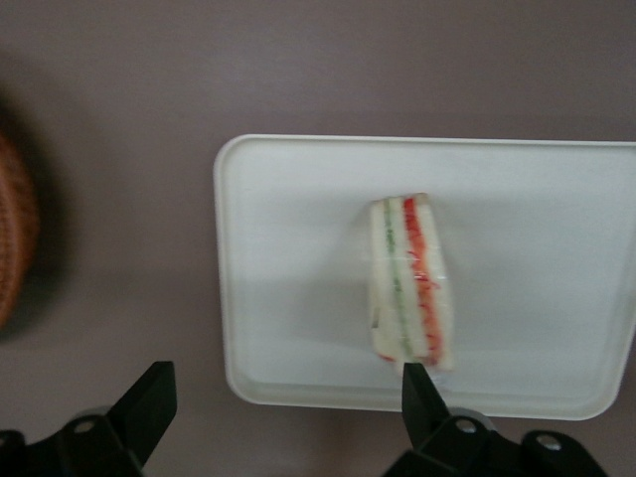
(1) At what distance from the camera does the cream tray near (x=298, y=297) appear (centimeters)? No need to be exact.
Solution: 37 centimeters.
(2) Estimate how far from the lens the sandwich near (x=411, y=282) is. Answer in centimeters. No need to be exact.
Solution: 30 centimeters.
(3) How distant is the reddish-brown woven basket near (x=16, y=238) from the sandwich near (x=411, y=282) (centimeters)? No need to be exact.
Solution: 31 centimeters.
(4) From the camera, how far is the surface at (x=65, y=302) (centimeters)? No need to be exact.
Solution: 39 centimeters.
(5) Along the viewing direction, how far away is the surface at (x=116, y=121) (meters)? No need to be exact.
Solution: 0.34 meters.
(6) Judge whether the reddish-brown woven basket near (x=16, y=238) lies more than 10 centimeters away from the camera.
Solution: Yep.
